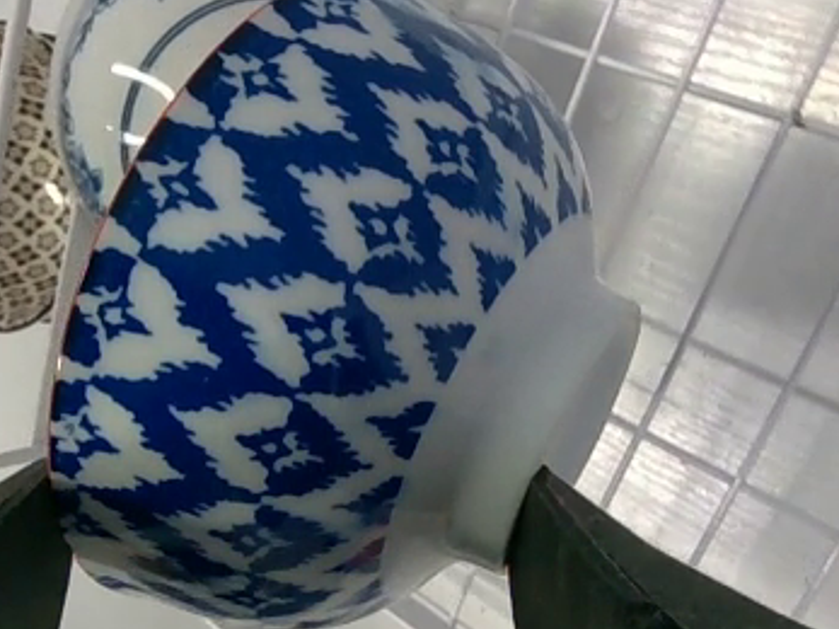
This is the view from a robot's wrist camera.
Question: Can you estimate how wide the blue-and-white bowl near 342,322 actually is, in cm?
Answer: Approx. 6.8 centimeters.

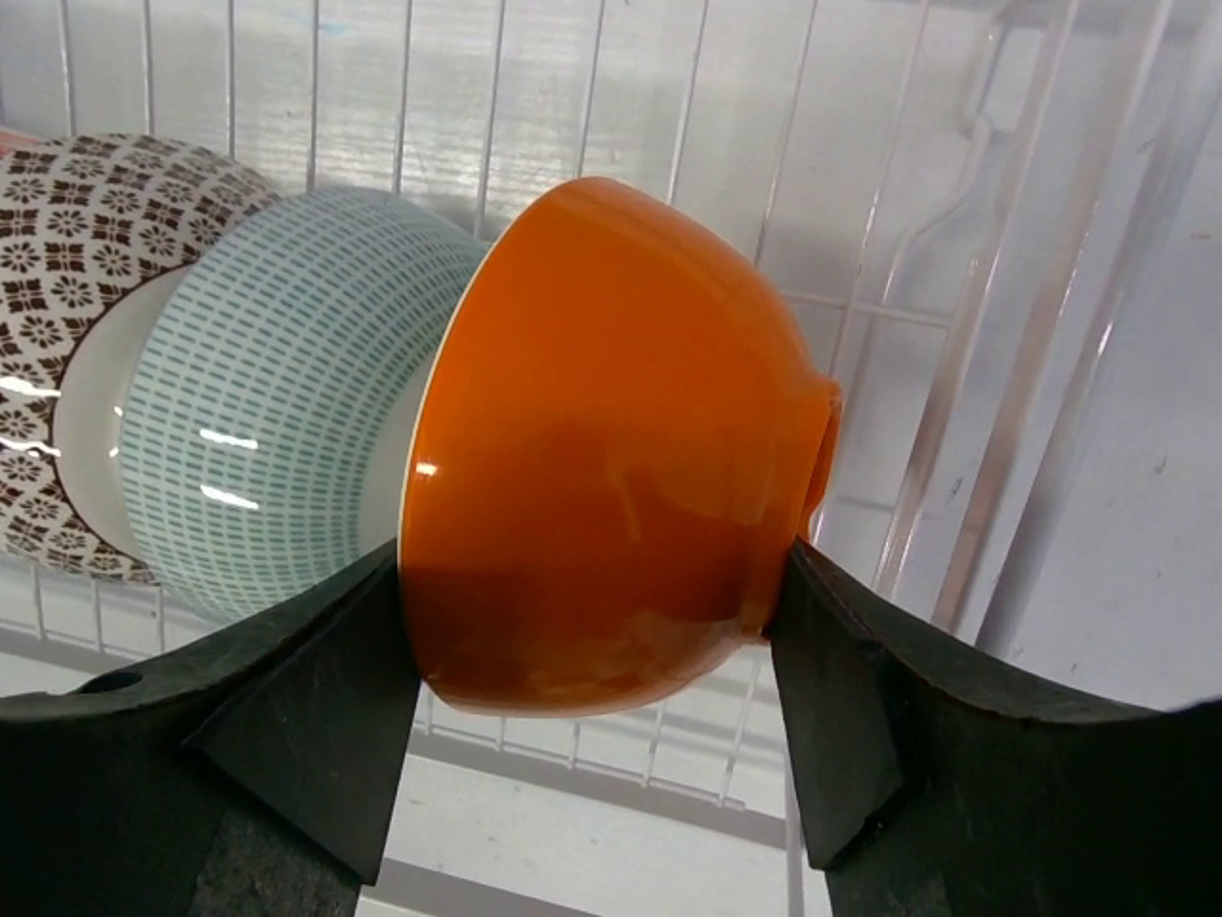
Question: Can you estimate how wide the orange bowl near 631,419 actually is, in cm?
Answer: Approx. 6.5 centimeters.

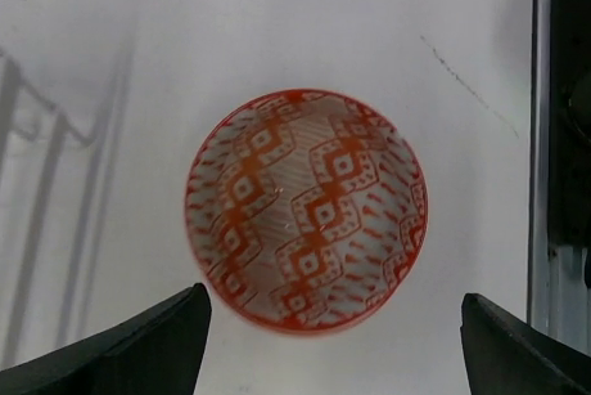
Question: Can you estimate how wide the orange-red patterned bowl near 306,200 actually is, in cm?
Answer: Approx. 11.7 centimeters.

